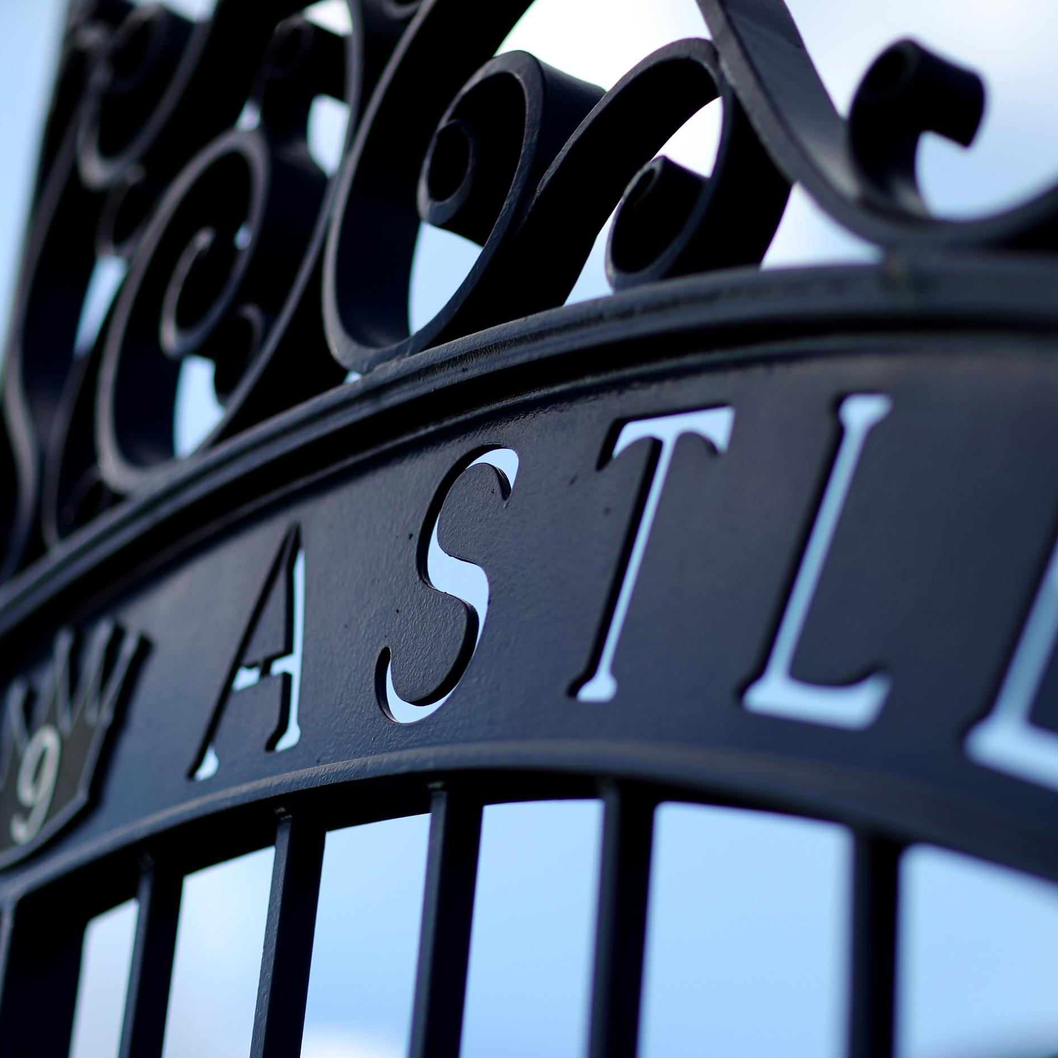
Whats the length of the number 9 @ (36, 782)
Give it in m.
roughly 0.07 m

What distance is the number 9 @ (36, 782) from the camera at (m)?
roughly 1.24 m

